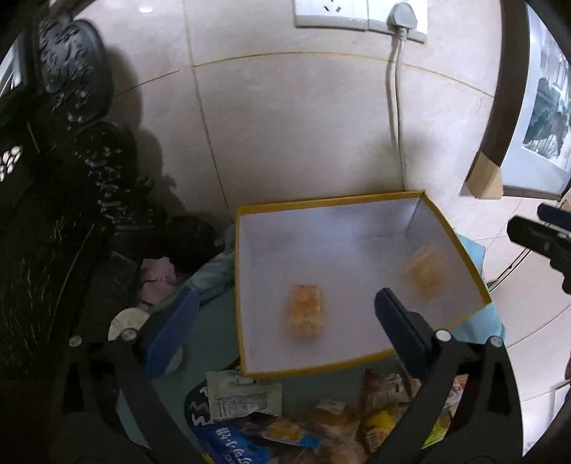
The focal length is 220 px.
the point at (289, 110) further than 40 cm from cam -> No.
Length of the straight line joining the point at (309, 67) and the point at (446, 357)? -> 28.8 cm.
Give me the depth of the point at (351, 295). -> 32.8 cm.
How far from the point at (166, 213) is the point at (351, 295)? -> 31.3 cm.
